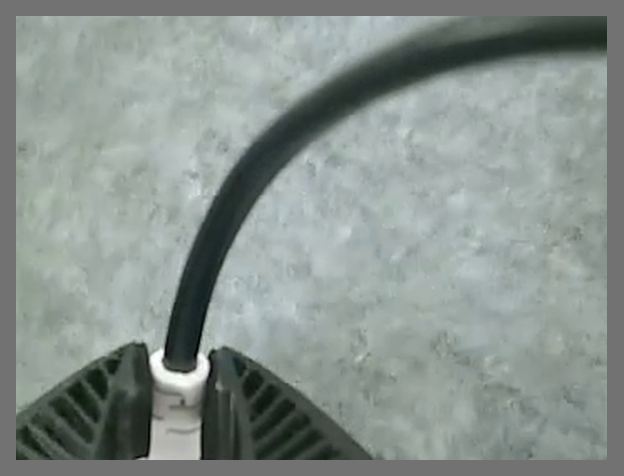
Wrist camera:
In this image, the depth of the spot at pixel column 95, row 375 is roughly 12 centimetres.
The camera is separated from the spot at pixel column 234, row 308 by 20 centimetres.
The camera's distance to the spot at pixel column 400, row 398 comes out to 20 centimetres.
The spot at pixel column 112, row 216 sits 20 centimetres from the camera.
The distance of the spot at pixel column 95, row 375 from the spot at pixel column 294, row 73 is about 13 centimetres.
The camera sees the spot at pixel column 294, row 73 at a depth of 22 centimetres.
